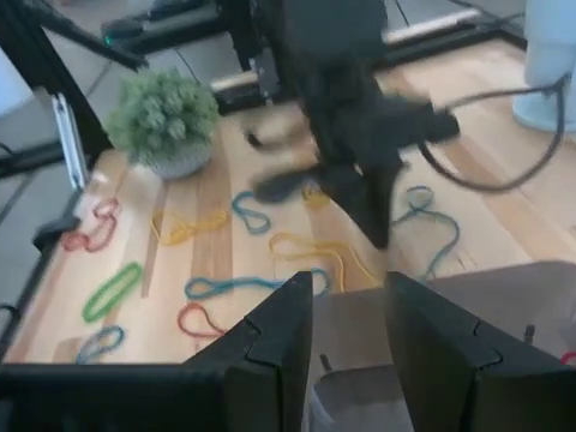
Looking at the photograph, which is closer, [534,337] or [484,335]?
[484,335]

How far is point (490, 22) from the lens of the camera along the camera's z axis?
0.68m

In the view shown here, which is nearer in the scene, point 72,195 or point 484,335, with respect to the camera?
point 484,335

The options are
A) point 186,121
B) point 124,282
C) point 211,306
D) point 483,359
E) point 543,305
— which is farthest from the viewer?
point 186,121

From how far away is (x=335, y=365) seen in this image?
0.28m

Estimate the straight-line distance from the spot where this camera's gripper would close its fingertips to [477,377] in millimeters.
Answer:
53

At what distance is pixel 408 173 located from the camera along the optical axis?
44.4cm

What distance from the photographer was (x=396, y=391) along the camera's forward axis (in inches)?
10.44

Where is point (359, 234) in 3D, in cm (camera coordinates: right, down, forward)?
(7.3, 1.9, 39.3)

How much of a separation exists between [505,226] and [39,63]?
0.67 metres

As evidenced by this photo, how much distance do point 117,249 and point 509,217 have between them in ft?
1.42

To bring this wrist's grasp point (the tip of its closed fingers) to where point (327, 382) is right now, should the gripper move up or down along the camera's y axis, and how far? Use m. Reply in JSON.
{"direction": "down", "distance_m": 0.103}

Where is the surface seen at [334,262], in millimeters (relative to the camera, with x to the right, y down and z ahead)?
(45, 44, 374)

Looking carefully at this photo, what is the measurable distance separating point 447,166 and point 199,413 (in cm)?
45.1

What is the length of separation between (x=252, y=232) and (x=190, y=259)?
0.241 feet

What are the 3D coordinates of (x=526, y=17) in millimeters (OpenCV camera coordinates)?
(260, -217, 408)

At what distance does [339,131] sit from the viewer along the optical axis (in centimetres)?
30.2

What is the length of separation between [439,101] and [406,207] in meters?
0.23

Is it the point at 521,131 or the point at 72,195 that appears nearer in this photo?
the point at 521,131

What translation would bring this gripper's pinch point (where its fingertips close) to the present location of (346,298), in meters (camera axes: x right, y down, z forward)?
(0.019, 0.032, 0.133)

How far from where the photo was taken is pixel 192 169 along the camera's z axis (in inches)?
21.56

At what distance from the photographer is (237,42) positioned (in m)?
1.11

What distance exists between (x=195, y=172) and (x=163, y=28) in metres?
0.68

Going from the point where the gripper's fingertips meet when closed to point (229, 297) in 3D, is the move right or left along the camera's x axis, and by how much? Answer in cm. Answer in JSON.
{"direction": "left", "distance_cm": 7.2}

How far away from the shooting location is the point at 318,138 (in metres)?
0.31

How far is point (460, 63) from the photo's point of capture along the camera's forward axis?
623 millimetres

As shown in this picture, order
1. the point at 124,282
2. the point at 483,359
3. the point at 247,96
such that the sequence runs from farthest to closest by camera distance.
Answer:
the point at 247,96
the point at 124,282
the point at 483,359
